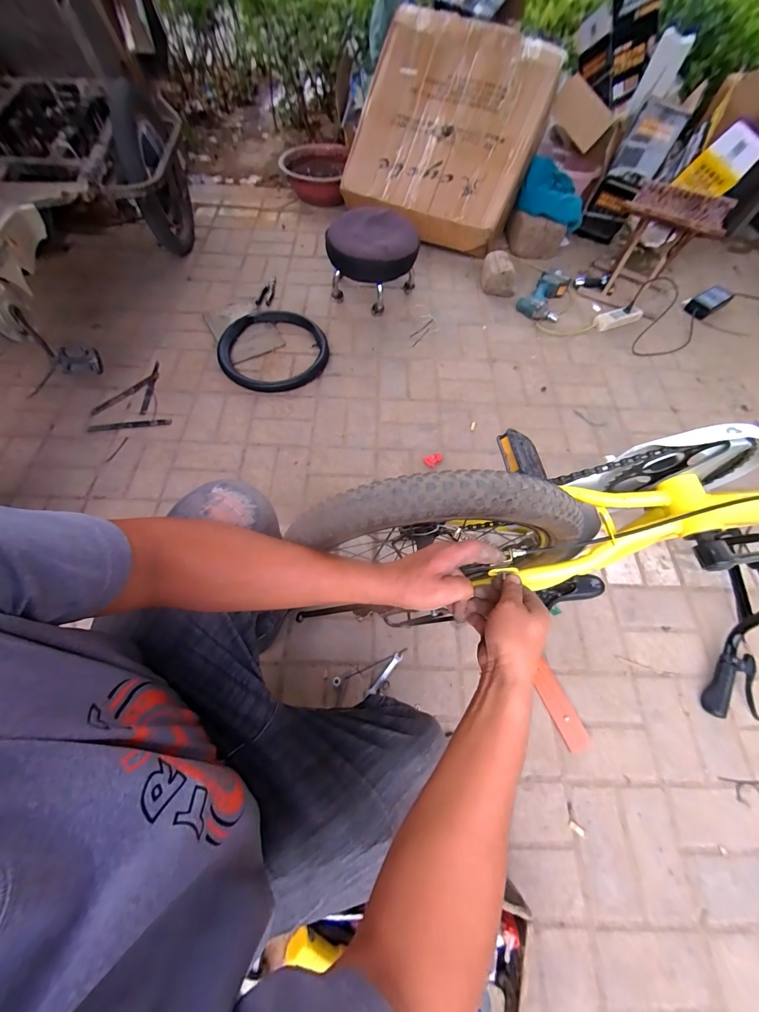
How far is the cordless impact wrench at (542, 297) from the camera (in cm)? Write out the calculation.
Opposite edges: (554, 270), (536, 321)
Actual size across the line of sight ~ 20.9 cm
Apparent size = sqrt((554 - 536)**2 + (321 - 270)**2) = 54 px
Focal length ~ 330 px
Depth = focal length * actual size / apparent size = 330 * 20.9 / 54 = 127.7 cm
